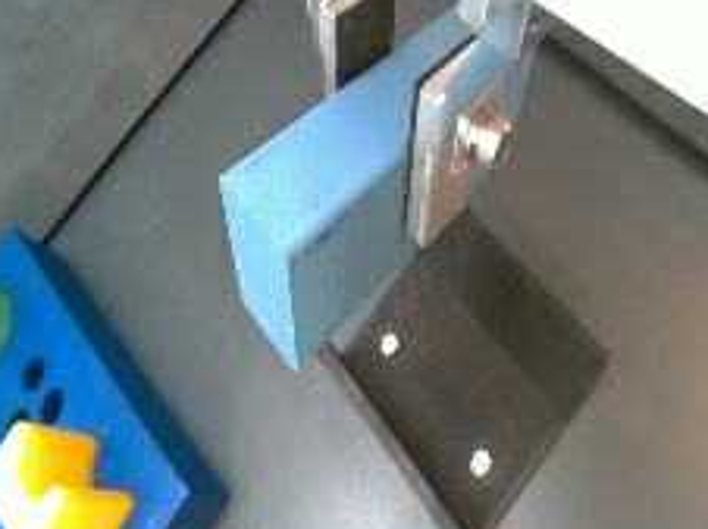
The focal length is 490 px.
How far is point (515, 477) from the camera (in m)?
0.272
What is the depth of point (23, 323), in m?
0.340
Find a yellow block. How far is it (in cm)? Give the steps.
Pixel: (39, 483)
Edges: (2, 518), (91, 473)
Apparent size = √((91 − 2)² + (518 − 473)²) = 100 px
True size ≈ 5.1 cm
Distance = focal length × true size / apparent size = 490 × 5.1 / 100 = 25.0 cm
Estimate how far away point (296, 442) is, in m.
0.318
